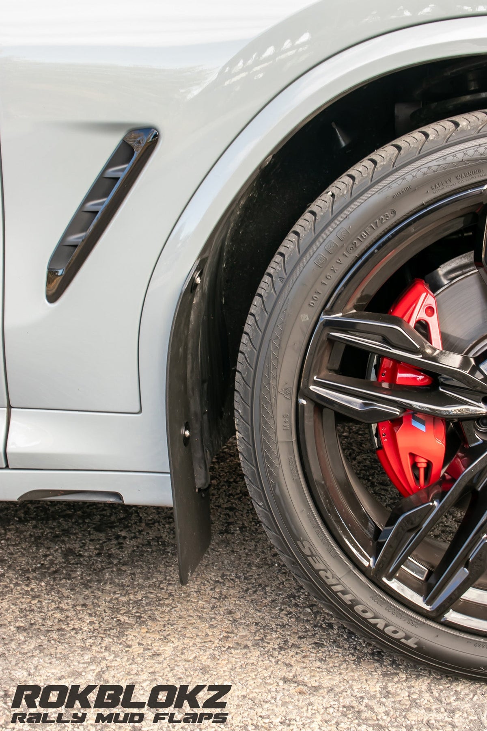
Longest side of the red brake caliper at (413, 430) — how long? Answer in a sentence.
A ruler laid along the red brake caliper at (413, 430) would read about 1.0 feet.
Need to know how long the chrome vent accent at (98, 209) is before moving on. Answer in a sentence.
The physical length of the chrome vent accent at (98, 209) comes to roughly 0.8 feet.
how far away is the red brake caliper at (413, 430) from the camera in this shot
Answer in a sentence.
The depth of the red brake caliper at (413, 430) is 4.4 feet.
